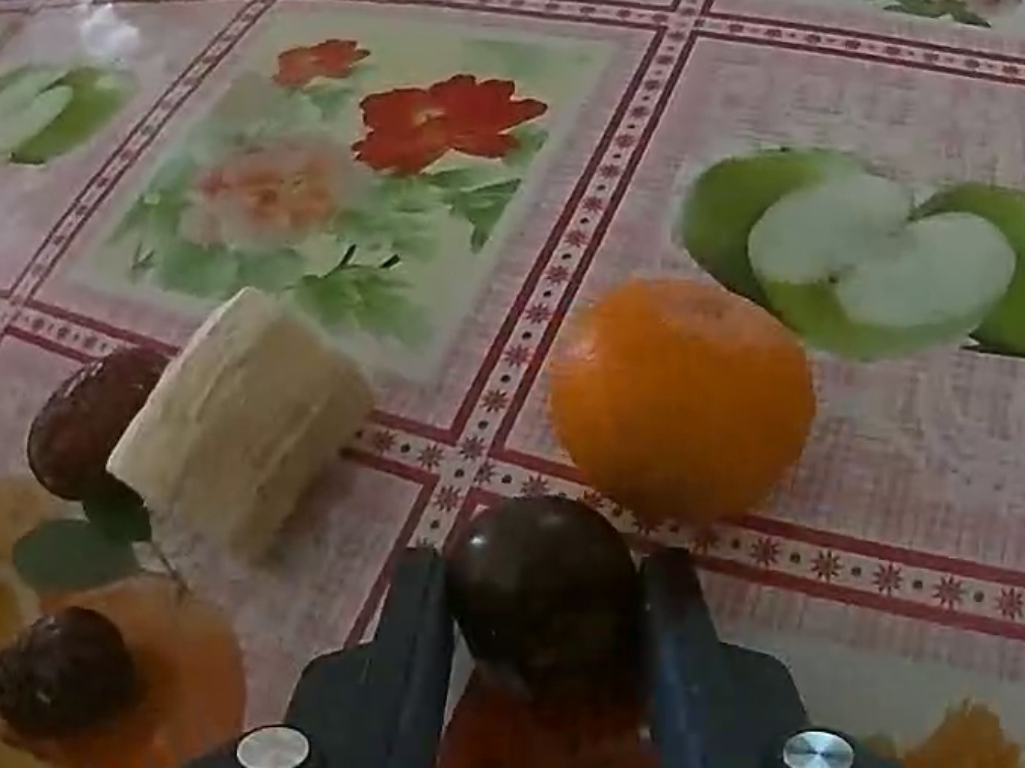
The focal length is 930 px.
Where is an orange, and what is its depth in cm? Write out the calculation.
Pixel: (683, 396)
Edges: (566, 341), (794, 469)
Apparent size = sqrt((794 - 566)^2 + (469 - 341)^2) = 261 px
True size: about 3.5 cm
Distance = focal length * true size / apparent size = 930 * 3.5 / 261 = 12.5 cm
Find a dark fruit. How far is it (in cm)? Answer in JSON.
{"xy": [541, 592], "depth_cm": 10.9}
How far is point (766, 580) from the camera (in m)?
0.126
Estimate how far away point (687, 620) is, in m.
0.102
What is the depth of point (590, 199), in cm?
17.7
